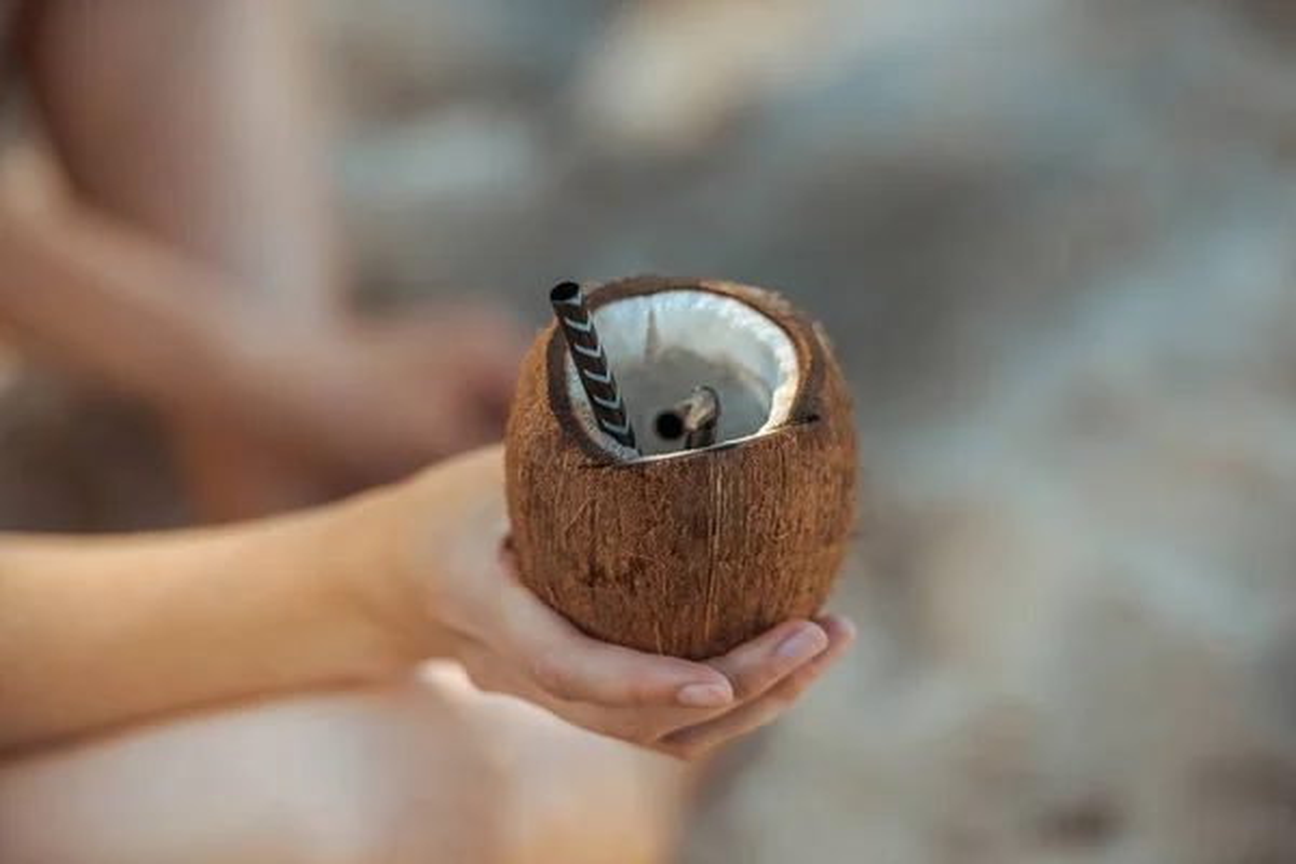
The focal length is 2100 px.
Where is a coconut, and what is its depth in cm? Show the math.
Position in the image: (692, 502)
Endpoints: (627, 644), (744, 286)
Apparent span = sqrt((744 - 627)^2 + (644 - 286)^2) = 377 px
Physical span: about 12.2 cm
Distance = focal length * physical span / apparent span = 2100 * 12.2 / 377 = 68.0 cm
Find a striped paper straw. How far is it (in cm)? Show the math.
Position in the image: (592, 363)
Endpoints: (560, 286), (636, 452)
Apparent span = sqrt((636 - 560)^2 + (452 - 286)^2) = 183 px
Physical span: about 5.8 cm
Distance = focal length * physical span / apparent span = 2100 * 5.8 / 183 = 66.6 cm
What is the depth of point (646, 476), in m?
0.66
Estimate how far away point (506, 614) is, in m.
0.71
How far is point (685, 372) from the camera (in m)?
0.72
